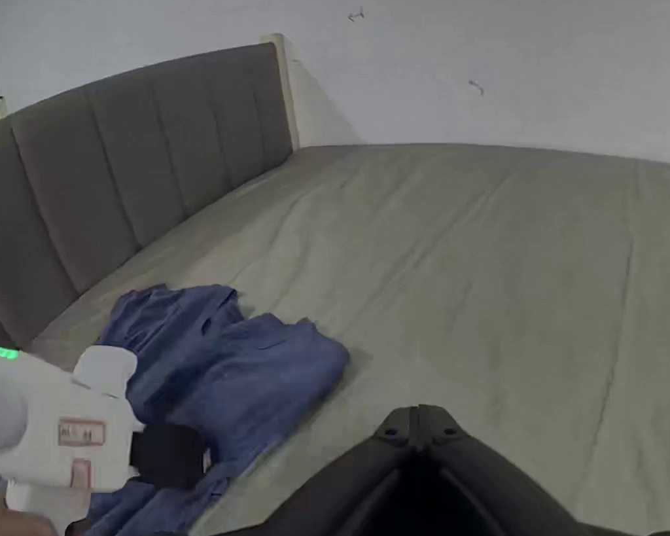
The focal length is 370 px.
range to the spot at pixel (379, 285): 0.470 m
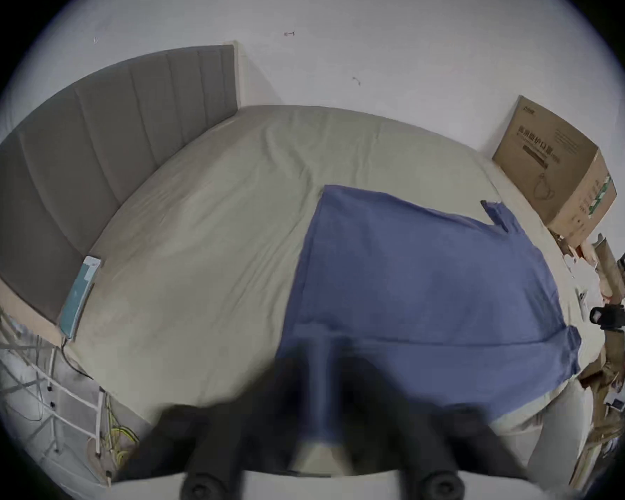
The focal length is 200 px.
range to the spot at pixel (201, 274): 0.247 m
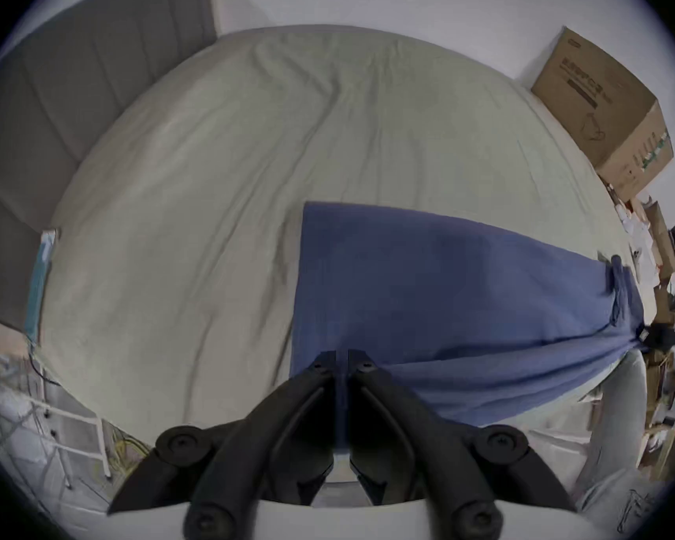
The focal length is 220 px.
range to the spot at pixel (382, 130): 0.228 m
